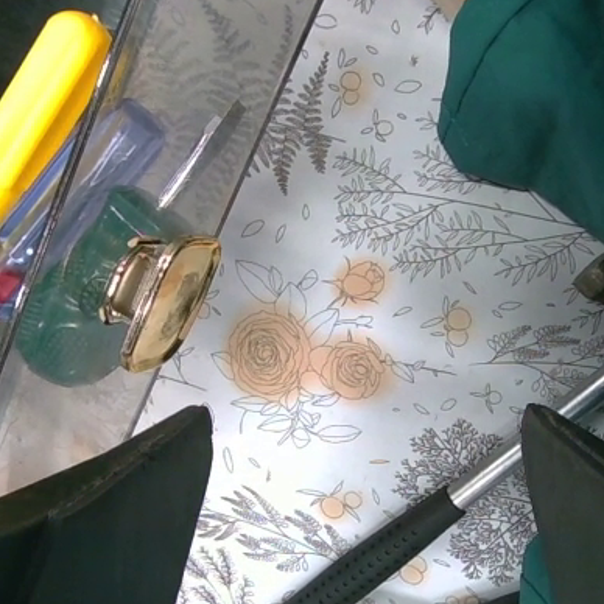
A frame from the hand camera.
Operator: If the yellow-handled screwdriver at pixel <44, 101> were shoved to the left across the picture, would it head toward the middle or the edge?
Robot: The edge.
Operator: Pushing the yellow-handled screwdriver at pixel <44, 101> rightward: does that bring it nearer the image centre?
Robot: Yes.
